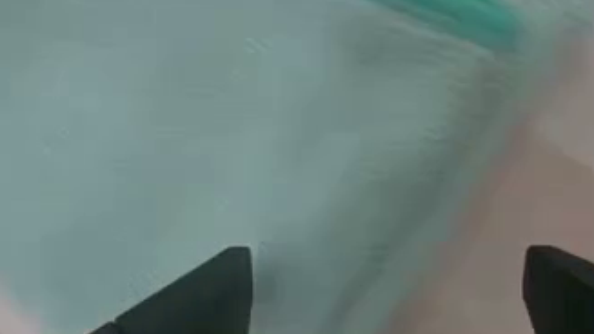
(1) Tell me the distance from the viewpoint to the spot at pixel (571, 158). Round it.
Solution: 13 cm
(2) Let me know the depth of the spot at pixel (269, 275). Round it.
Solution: 15 cm
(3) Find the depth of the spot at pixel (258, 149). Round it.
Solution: 15 cm
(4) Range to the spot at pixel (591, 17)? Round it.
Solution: 13 cm
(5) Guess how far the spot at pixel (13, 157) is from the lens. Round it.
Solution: 18 cm
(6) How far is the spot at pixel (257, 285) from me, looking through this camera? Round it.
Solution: 16 cm
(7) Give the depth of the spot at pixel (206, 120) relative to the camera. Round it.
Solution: 16 cm
